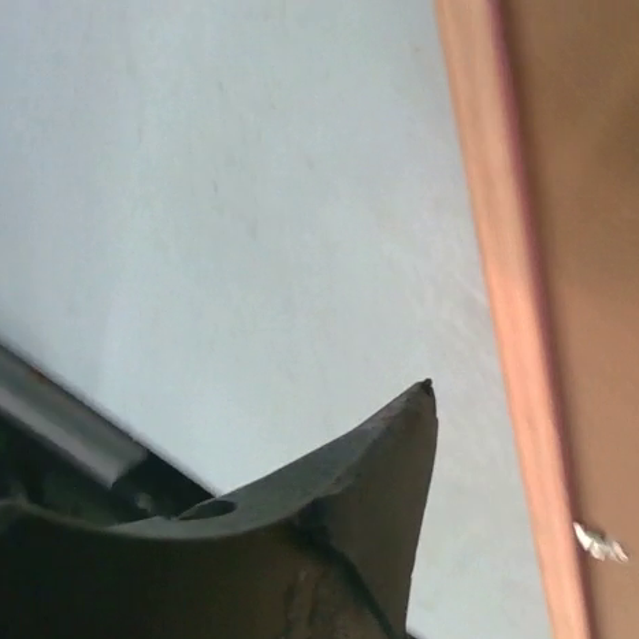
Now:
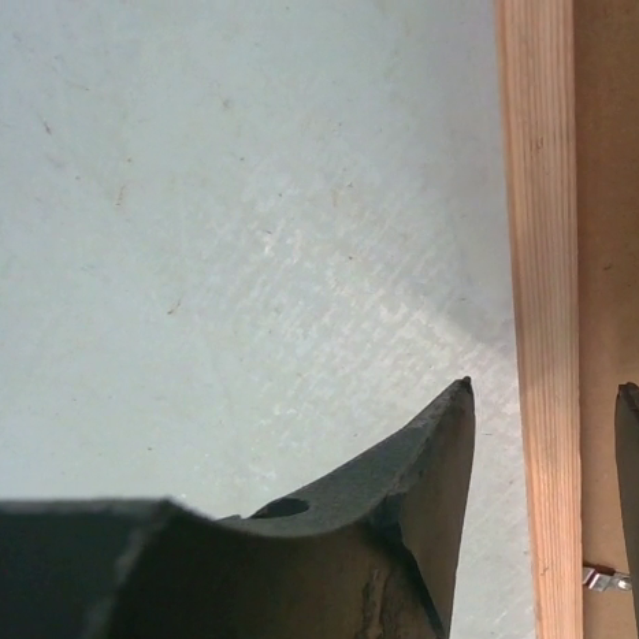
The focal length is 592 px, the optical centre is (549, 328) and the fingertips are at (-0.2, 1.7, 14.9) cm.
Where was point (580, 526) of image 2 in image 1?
[568, 491]
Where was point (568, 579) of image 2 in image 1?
[561, 536]
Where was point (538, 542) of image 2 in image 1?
[533, 505]
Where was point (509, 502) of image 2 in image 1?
[500, 467]
